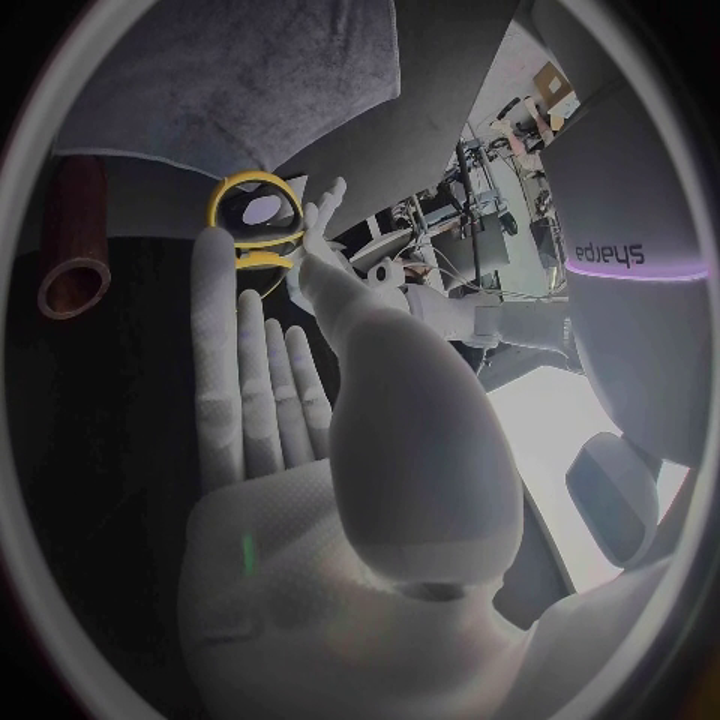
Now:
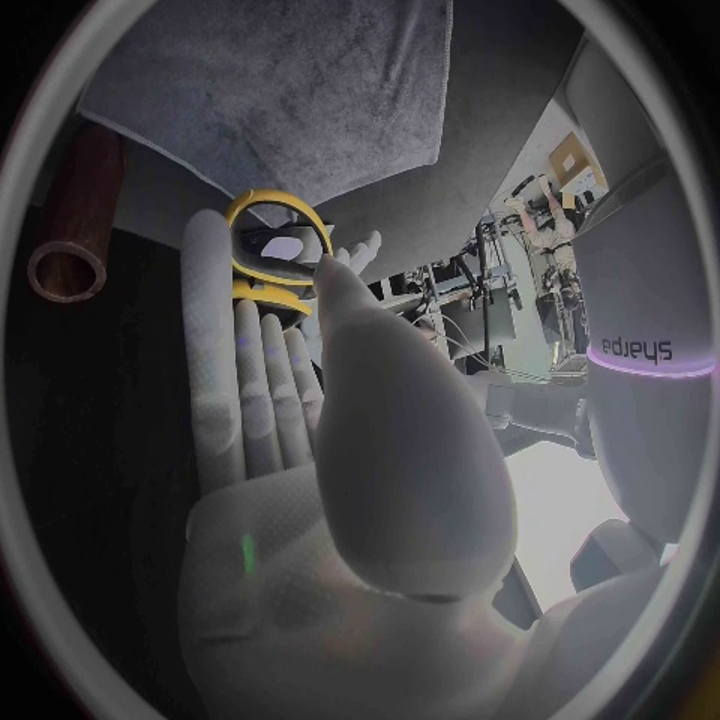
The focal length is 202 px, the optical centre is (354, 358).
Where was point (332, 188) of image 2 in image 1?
[300, 141]
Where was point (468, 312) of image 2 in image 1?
[459, 241]
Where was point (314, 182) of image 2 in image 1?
[281, 139]
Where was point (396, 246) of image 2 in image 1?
[375, 182]
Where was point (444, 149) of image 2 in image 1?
[405, 81]
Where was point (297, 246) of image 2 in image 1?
[274, 205]
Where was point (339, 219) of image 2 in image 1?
[312, 167]
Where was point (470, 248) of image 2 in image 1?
[456, 175]
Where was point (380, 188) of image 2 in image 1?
[347, 130]
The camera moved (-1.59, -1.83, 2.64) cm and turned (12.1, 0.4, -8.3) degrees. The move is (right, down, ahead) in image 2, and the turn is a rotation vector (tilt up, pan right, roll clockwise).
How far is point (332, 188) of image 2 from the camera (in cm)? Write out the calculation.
Match in image 1: (300, 141)
Lens distortion: too large to triangulate
Estimated depth ~ 25.8 cm
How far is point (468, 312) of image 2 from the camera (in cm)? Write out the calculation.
Match in image 1: (459, 241)
Lens distortion: too large to triangulate
Estimated depth ~ 128.7 cm
